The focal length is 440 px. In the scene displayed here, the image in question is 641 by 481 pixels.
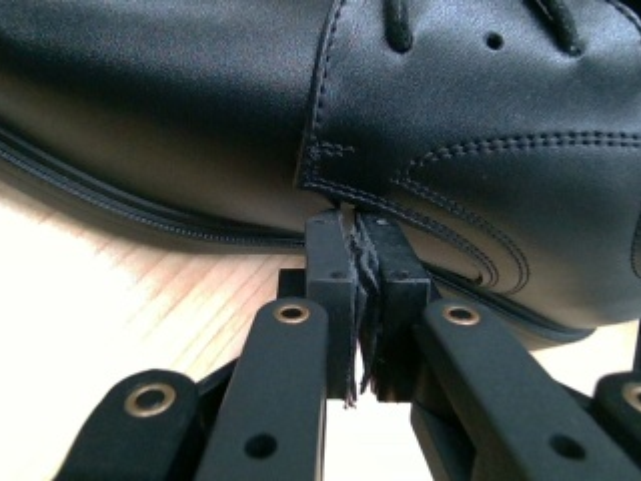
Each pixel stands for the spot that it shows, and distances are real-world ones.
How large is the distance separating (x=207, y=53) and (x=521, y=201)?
0.079 metres

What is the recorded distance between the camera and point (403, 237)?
0.310ft

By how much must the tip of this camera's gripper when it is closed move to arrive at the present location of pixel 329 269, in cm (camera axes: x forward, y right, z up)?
(-3.1, -0.4, -0.3)

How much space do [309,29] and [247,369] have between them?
0.229 feet

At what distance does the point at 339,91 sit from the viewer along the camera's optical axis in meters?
0.093

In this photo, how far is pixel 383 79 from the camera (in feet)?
0.308

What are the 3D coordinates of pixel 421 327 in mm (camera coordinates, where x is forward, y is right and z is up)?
(74, 17, -15)

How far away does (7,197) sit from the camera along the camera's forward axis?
0.375 feet

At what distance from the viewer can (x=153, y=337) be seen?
122 mm

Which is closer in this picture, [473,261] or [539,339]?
[473,261]

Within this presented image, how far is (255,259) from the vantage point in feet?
0.478

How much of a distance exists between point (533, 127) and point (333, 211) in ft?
0.161

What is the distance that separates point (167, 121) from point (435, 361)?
0.084 meters

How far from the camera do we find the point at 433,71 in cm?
9.5

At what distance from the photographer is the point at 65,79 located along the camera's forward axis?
10.1cm

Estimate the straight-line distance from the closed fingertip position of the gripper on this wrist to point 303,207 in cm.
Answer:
1.5

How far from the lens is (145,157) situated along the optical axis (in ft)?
0.373

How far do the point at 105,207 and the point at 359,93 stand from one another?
77 mm

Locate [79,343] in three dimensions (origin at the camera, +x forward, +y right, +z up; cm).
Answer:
(11.2, -6.4, -2.7)

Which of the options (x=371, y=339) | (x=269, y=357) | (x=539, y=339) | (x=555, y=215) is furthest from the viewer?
(x=539, y=339)

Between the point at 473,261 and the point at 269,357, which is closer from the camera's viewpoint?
the point at 269,357

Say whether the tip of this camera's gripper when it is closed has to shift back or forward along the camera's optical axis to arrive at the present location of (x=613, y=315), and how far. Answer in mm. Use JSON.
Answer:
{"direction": "forward", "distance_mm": 50}

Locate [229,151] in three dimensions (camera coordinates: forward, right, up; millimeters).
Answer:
(113, -24, 23)

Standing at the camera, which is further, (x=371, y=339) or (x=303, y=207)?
(x=303, y=207)

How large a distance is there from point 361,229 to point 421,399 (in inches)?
1.54

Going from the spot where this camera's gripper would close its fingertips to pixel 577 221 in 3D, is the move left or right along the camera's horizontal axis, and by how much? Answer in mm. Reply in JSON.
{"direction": "right", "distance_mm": 59}

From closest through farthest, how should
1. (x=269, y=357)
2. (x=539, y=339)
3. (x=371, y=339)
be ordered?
(x=269, y=357) < (x=371, y=339) < (x=539, y=339)
